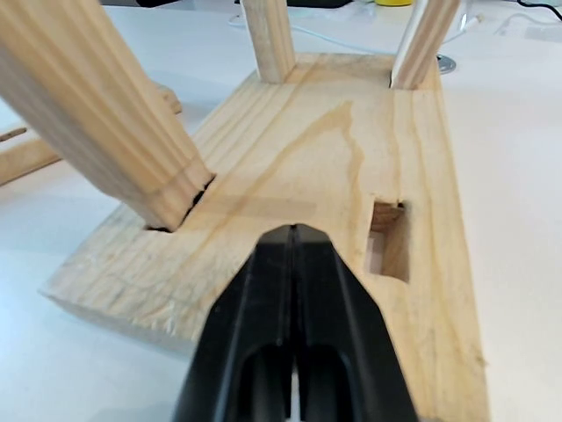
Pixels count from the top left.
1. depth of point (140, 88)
Relative to the camera, point (140, 88) sits at a depth of 9.0 cm.
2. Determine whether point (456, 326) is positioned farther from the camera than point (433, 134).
No.
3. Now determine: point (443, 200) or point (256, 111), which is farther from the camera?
Comparing point (443, 200) with point (256, 111), the object at greater depth is point (256, 111).
